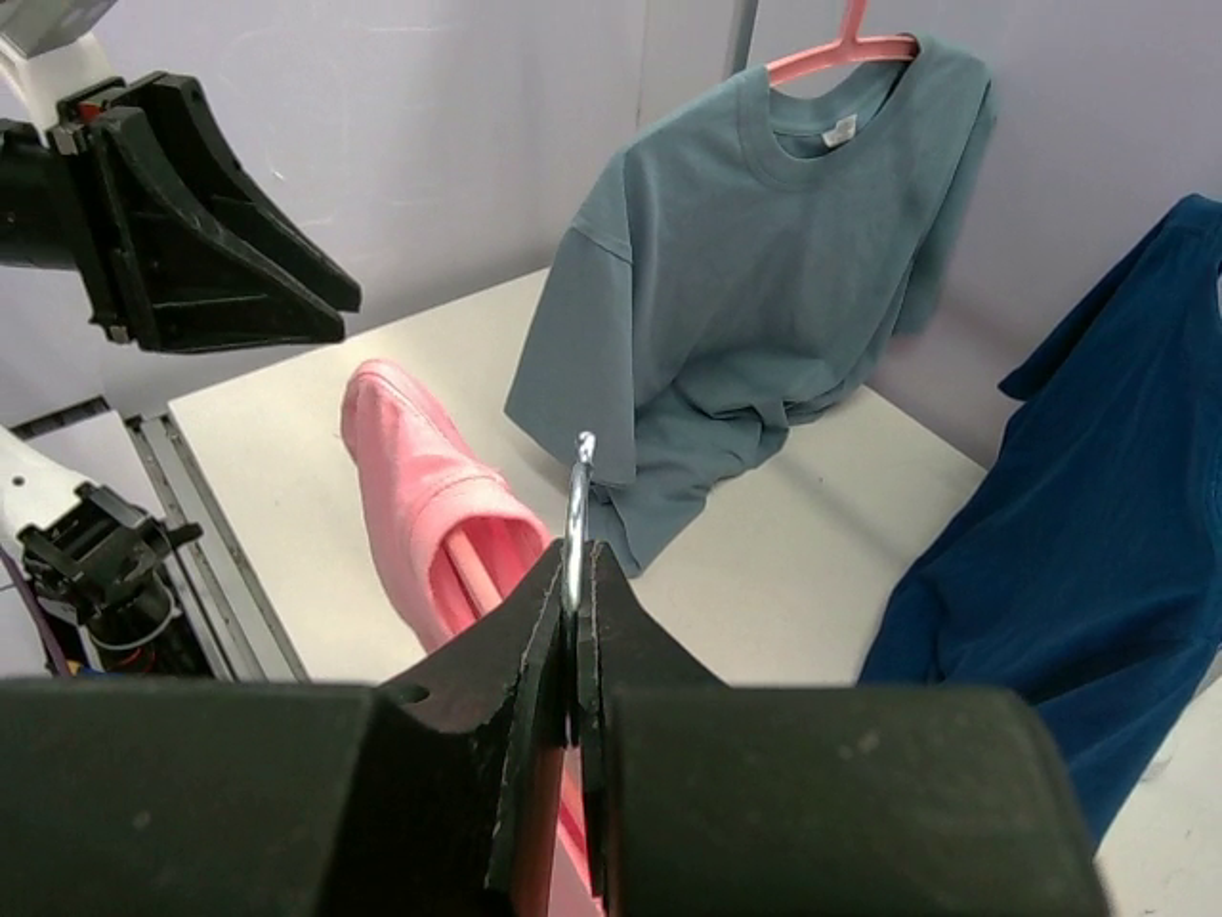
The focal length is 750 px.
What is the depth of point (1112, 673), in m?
0.36
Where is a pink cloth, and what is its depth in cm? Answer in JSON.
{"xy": [426, 488], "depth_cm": 21.9}
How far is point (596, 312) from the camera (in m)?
0.57
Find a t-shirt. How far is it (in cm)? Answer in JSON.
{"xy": [745, 256], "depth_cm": 65.4}
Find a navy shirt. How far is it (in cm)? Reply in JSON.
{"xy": [1072, 583], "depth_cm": 44.7}
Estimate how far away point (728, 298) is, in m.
0.70
